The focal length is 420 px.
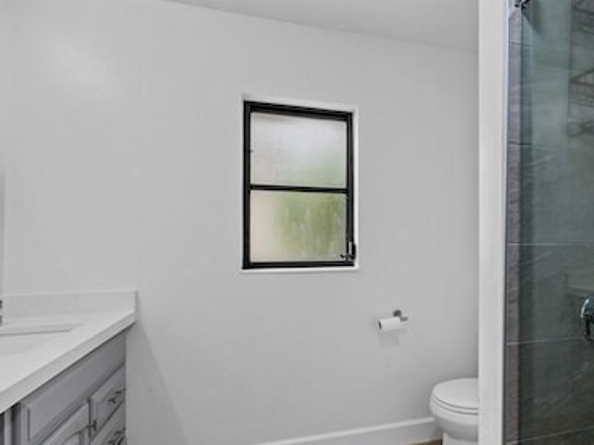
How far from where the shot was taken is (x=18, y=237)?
6.86 ft

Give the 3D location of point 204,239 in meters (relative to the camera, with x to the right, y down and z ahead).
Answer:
(-0.44, 0.10, 2.21)

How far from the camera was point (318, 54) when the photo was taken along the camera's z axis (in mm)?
2360

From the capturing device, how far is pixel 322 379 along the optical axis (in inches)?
88.6

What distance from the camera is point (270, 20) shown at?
2.32m

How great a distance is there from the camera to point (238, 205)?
2.25 metres

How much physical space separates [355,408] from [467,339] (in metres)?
0.79

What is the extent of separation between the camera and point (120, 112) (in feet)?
7.16

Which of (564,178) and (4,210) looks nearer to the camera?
(564,178)

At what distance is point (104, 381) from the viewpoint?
178 cm

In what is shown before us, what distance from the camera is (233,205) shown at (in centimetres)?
224

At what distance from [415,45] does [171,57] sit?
1325 millimetres

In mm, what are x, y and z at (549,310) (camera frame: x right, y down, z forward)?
(768, 268, 1155)

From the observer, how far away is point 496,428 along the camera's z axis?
1.18 metres

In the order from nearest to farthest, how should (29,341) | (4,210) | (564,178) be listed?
1. (564,178)
2. (29,341)
3. (4,210)

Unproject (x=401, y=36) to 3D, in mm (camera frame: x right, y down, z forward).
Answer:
(606, -1047, 2388)

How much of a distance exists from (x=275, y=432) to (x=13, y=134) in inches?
73.7

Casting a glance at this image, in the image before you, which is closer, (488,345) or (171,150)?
(488,345)

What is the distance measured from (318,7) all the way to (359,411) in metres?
2.15

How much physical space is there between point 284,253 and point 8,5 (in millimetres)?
1654

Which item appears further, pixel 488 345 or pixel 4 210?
pixel 4 210

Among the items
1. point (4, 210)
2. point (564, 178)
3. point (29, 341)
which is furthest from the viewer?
point (4, 210)

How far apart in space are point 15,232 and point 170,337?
81cm
